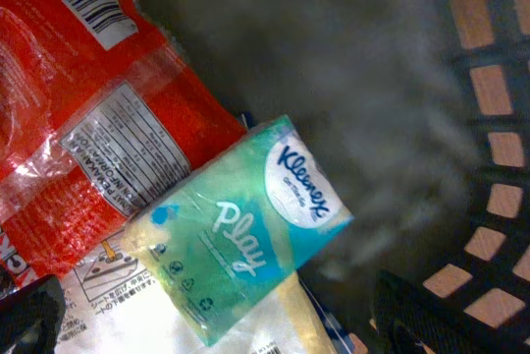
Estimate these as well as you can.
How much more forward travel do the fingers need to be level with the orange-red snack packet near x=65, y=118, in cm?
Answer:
3.0
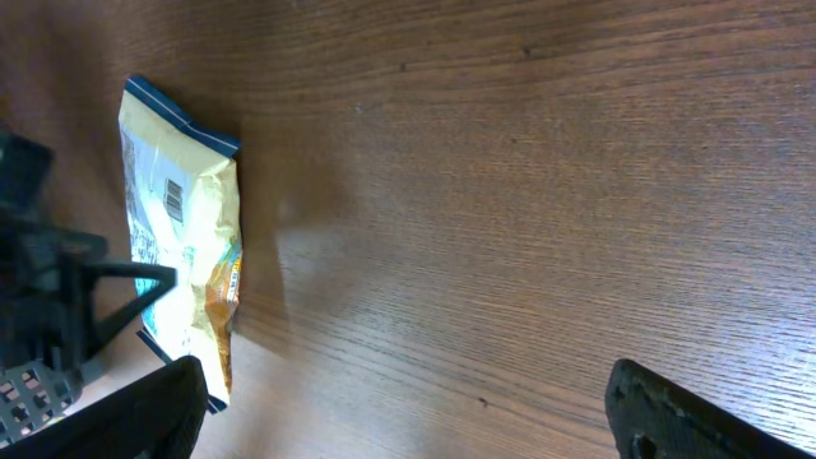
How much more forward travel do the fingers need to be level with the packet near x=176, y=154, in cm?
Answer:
19.6
